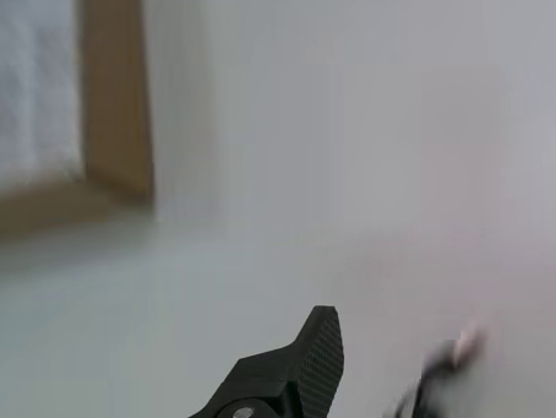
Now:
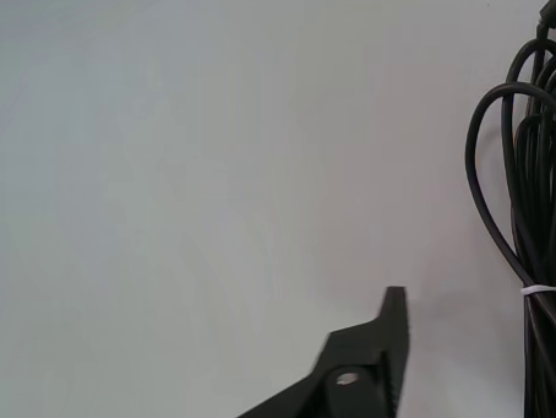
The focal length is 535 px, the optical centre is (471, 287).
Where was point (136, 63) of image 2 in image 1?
[188, 351]
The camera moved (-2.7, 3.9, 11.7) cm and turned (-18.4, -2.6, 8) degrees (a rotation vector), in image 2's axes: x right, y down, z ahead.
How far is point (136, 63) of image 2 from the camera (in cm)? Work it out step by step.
In image 1: (188, 351)
Lens distortion: small
Corrected for the turn = (188, 351) rotated by (18.4, 2.6, -8) degrees = (217, 215)
Disparity in y = 215 − 63 = 152 px
Pixels from centre = 215 − 287 = -72 px
Depth = (focal length × move down − pixels from centre × move ahead) ÷ disparity = (535 × 3.9 − (-72) × 11.7) ÷ 152 = (2086.5 − (-842.4)) ÷ 152 = 2928.9 ÷ 152 = 19.3 cm
